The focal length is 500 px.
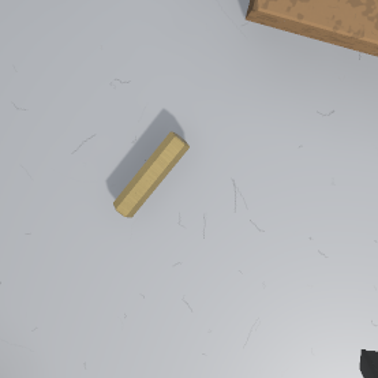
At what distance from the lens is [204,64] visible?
0.181 m

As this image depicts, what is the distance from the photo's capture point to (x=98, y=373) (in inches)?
8.34

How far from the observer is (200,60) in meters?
0.181

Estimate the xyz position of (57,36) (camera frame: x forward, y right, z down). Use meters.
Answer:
(0.181, -0.046, -0.054)

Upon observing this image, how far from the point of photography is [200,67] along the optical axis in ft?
0.594

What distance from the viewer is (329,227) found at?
19.3 centimetres

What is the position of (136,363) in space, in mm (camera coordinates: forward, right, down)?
(210, -22, 75)

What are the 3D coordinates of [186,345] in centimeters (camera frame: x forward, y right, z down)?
(20.7, -0.1, 6.6)

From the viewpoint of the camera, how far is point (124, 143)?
18.9cm

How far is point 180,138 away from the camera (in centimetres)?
18.3

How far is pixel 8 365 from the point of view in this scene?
21.2 centimetres

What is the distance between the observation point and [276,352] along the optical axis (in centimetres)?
20.7
